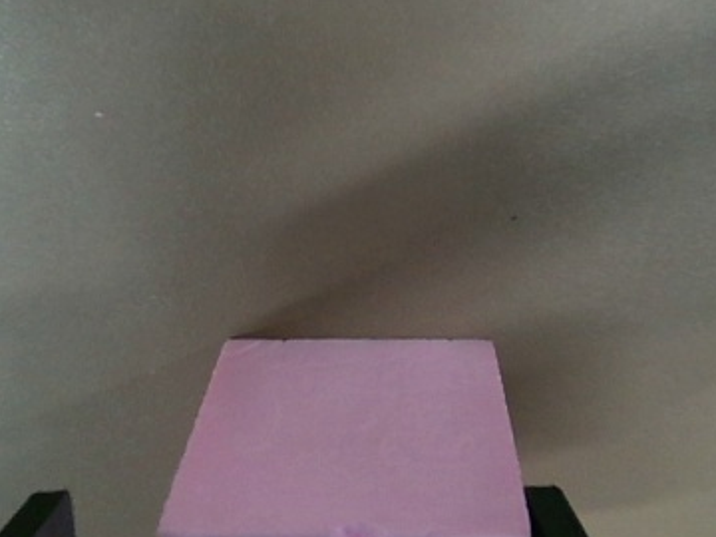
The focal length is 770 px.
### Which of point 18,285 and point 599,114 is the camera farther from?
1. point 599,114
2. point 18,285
2

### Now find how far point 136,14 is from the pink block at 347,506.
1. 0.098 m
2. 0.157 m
1

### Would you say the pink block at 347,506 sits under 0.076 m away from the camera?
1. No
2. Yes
1

